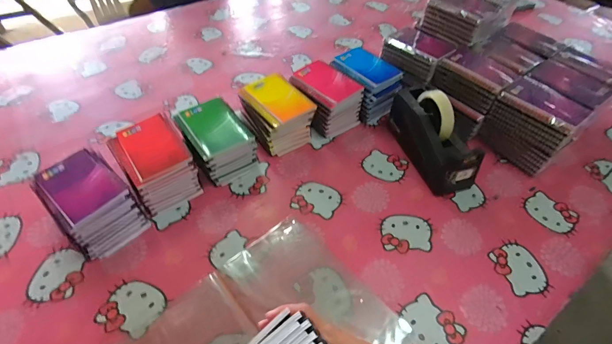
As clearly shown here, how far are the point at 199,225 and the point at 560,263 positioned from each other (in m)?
0.575

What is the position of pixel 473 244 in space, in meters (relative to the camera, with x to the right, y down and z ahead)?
(0.269, 0.117, 0.532)

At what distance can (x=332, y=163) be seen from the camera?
62.7 cm

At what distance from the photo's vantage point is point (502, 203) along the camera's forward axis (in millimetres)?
586

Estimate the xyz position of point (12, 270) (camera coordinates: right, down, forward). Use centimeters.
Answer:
(-43.2, 14.5, 48.7)

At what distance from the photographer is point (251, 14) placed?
1.043 m

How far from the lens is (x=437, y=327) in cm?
45.1

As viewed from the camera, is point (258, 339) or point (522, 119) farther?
point (522, 119)

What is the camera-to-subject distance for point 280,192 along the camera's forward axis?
59.0 centimetres

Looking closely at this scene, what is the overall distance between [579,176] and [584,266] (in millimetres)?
201

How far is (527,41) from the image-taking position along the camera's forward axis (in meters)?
0.727

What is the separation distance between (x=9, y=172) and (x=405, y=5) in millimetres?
1152

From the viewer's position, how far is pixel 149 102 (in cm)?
75.3

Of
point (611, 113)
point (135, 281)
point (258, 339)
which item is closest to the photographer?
point (258, 339)

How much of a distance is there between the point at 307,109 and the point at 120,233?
368mm

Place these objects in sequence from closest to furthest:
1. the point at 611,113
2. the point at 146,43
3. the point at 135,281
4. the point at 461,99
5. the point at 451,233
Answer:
the point at 135,281 → the point at 451,233 → the point at 461,99 → the point at 611,113 → the point at 146,43

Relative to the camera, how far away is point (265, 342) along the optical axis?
320mm

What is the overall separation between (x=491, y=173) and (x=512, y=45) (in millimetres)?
291

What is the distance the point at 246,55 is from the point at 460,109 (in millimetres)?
552

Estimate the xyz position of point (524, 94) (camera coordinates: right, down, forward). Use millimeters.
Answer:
(420, -148, 636)

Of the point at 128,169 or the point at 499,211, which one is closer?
the point at 128,169

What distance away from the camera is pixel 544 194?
598mm

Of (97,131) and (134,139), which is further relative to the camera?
(97,131)
